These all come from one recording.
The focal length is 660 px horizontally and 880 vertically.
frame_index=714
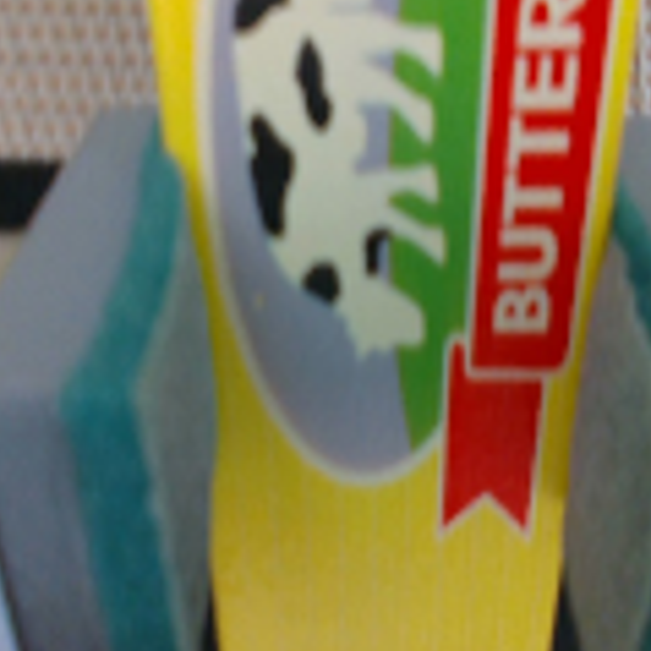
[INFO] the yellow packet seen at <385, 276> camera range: 7.0 cm.
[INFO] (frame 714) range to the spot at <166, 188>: 6.5 cm.
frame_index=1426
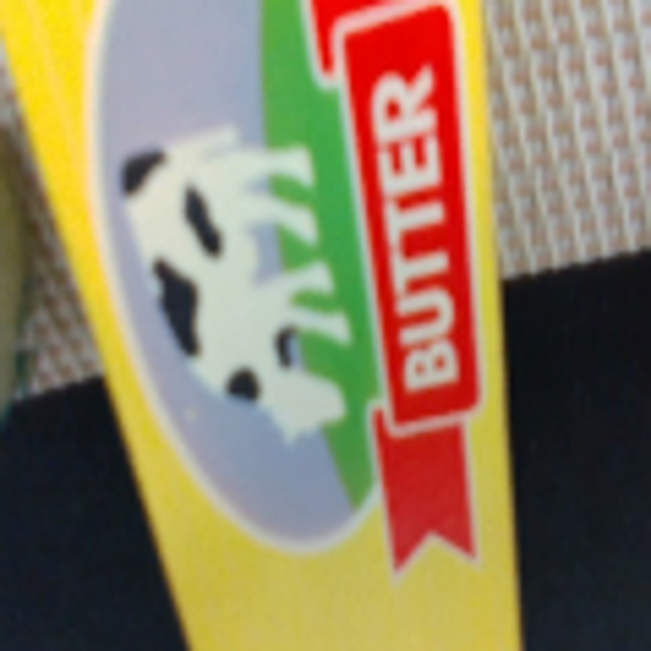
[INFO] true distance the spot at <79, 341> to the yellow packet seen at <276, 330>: 2.8 cm.
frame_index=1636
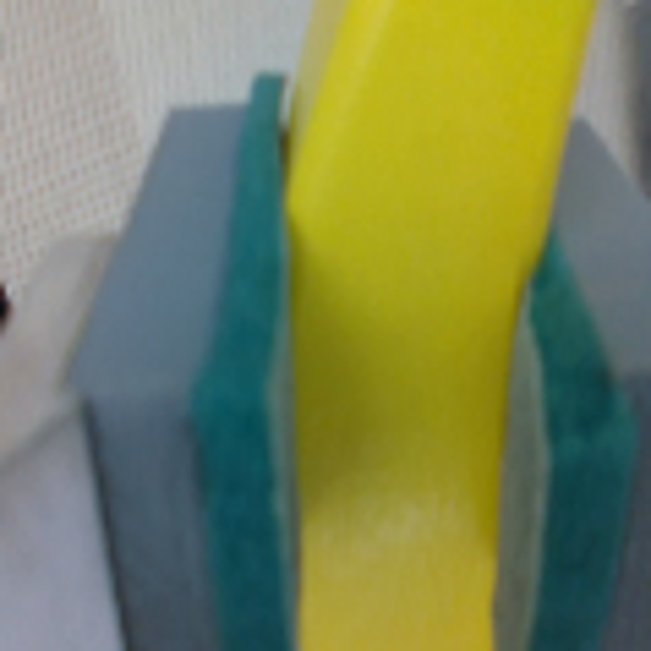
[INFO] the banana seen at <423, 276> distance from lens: 6.3 cm.
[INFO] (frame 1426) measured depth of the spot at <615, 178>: 6.1 cm.
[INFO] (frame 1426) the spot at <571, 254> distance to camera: 6.3 cm.
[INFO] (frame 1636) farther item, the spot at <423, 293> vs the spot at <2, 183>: The spot at <2, 183>.
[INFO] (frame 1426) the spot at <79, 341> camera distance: 6.9 cm.
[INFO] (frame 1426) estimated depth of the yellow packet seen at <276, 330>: 5.1 cm.
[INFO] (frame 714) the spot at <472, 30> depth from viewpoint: 6.1 cm.
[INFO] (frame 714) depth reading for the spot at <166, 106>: 6.4 cm.
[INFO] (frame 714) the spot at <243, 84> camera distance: 6.3 cm.
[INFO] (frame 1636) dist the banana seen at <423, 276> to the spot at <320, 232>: 1.0 cm.
